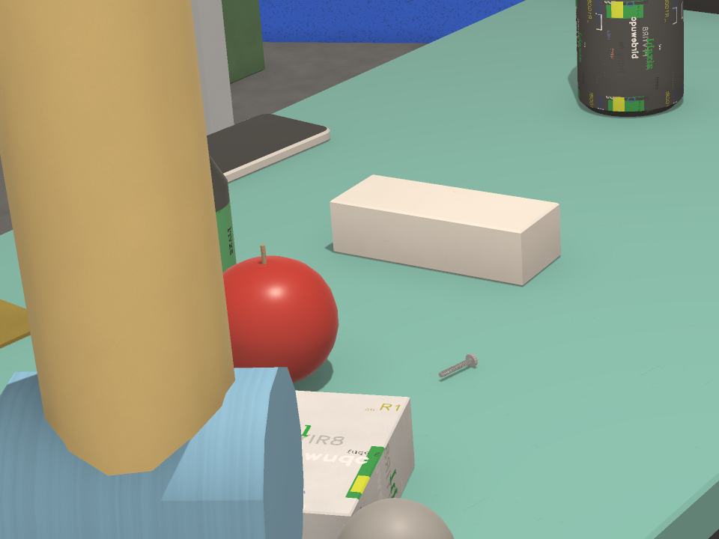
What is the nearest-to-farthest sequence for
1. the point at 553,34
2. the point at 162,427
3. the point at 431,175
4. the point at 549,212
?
1. the point at 162,427
2. the point at 549,212
3. the point at 431,175
4. the point at 553,34

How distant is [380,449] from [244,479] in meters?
0.22

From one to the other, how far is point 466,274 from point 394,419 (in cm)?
25.0

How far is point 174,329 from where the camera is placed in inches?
23.55

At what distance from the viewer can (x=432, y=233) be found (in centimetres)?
108.9

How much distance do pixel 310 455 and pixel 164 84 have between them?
29.3 centimetres

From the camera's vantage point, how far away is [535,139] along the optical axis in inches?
51.11

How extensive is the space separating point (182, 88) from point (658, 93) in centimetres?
79.2

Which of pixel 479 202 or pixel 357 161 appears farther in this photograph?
pixel 357 161

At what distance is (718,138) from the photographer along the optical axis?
1.27 meters

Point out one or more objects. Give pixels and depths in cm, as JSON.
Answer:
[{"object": "bolt", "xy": [469, 361], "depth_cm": 97.5}]

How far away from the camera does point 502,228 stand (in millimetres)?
1061

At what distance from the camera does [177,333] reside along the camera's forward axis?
59.9cm

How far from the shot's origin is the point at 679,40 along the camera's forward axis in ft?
4.33

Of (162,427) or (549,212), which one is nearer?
(162,427)

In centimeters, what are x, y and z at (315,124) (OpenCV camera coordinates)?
(-3.1, -10.4, 133.6)

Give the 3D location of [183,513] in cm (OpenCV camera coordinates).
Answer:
(-5.8, 8.0, 61.2)

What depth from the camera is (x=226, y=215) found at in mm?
1042
